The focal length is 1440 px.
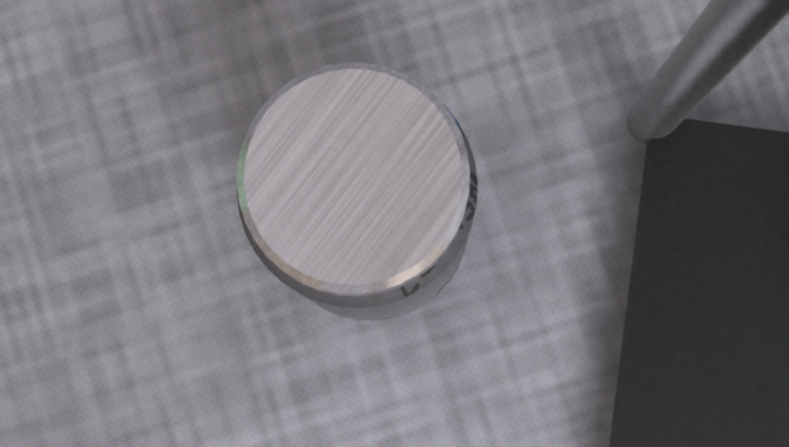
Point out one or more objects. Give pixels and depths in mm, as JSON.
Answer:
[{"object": "jar", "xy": [357, 190], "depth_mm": 339}]

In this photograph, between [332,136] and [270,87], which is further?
[270,87]

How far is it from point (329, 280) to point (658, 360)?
0.442ft

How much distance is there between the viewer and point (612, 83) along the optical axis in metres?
0.450

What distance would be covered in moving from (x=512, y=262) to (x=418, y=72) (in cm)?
6.7

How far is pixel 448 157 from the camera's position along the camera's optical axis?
33.9cm

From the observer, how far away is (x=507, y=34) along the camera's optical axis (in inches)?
17.82

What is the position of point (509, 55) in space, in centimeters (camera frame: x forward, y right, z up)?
(45.2, 3.6, 5.3)

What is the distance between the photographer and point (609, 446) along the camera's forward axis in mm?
437

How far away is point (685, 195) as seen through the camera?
1.425 feet

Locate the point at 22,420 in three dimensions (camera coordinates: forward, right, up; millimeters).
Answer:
(444, -115, -61)

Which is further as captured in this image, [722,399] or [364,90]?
[722,399]

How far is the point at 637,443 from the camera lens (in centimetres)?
42.7

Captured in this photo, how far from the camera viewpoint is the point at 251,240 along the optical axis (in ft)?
1.174

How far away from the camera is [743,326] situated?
43.0cm

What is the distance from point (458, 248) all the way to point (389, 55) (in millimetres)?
114

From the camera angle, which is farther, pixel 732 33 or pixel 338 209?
pixel 338 209

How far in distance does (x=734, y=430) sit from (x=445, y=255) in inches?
4.96
